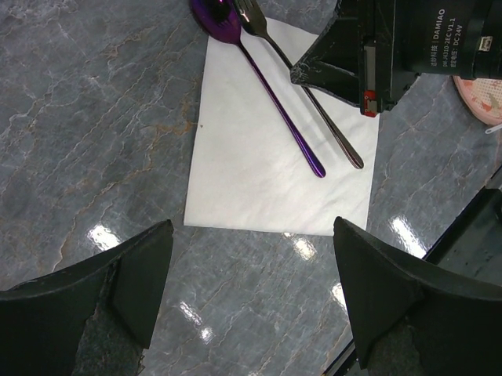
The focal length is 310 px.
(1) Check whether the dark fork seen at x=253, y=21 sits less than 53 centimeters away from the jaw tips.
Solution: Yep
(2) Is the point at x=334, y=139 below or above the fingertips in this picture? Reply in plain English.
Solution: The point at x=334, y=139 appears above the fingertips in the picture.
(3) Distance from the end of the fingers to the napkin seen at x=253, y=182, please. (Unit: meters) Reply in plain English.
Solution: Measured from the fingertips, the napkin seen at x=253, y=182 is 0.151 meters away.
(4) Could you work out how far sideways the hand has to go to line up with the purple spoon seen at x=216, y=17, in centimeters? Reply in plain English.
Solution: The sideways correction needed to align the end effector with the purple spoon seen at x=216, y=17 is 3.1 centimeters to the left.
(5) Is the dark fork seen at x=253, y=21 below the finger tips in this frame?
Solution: Nope.
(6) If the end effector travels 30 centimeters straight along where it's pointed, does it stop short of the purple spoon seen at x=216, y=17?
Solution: Nope
